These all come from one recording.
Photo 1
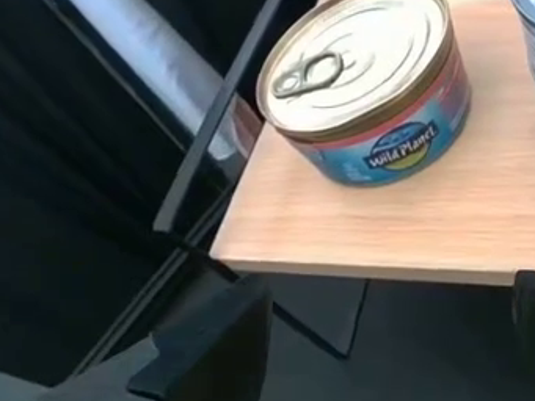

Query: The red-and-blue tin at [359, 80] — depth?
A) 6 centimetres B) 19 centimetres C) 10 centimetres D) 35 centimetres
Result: B) 19 centimetres
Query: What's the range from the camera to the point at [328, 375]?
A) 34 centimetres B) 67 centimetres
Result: A) 34 centimetres
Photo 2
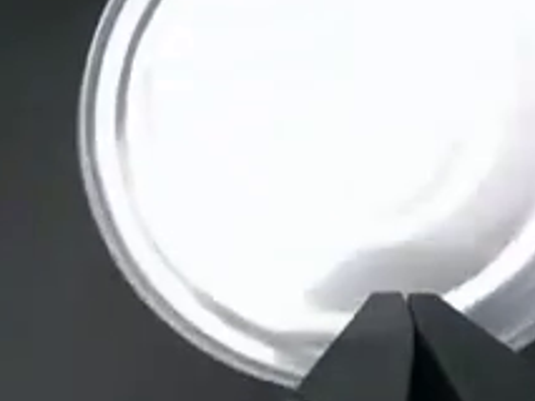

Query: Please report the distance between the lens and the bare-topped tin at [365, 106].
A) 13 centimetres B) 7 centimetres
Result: A) 13 centimetres
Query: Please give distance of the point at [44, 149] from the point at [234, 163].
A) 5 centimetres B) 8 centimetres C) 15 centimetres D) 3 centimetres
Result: A) 5 centimetres
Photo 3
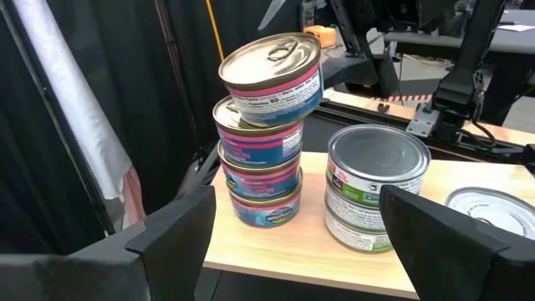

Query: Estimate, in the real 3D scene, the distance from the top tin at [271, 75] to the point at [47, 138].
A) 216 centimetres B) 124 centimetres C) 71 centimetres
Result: B) 124 centimetres
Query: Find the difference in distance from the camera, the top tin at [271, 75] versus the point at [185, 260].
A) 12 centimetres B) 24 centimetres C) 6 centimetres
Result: A) 12 centimetres
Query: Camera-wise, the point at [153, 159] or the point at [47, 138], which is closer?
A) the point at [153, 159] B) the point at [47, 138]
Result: B) the point at [47, 138]
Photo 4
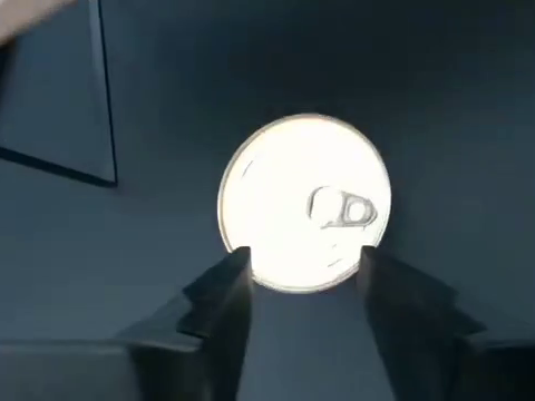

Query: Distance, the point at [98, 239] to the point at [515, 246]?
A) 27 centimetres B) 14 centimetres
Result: A) 27 centimetres
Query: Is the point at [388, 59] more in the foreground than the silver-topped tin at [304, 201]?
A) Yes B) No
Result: B) No
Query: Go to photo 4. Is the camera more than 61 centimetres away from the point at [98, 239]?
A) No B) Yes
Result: A) No
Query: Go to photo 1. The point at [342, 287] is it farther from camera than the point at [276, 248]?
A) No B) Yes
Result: B) Yes
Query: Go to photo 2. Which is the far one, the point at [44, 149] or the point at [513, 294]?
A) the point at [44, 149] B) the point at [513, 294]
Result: A) the point at [44, 149]
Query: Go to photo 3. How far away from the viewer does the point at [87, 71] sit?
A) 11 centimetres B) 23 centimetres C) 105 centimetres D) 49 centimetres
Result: C) 105 centimetres
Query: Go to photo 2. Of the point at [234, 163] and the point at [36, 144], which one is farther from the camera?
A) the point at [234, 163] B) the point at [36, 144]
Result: B) the point at [36, 144]
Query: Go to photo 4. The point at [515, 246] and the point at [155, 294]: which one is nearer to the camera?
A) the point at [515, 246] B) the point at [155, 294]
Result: A) the point at [515, 246]
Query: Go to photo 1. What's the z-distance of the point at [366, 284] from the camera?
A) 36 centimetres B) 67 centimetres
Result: A) 36 centimetres
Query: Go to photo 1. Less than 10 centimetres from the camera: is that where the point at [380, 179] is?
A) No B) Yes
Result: A) No
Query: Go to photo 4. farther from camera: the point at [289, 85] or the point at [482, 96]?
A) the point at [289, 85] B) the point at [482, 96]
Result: A) the point at [289, 85]
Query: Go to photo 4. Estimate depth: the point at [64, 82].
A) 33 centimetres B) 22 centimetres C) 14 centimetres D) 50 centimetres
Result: A) 33 centimetres
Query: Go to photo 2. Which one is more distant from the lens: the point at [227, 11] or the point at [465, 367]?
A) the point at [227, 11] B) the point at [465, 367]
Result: A) the point at [227, 11]
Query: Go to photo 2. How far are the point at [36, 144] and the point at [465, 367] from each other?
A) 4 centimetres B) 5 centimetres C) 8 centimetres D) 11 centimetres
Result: D) 11 centimetres
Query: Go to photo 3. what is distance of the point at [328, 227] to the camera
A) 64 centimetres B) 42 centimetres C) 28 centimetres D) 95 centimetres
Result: C) 28 centimetres
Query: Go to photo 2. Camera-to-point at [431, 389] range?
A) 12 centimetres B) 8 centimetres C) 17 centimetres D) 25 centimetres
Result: B) 8 centimetres
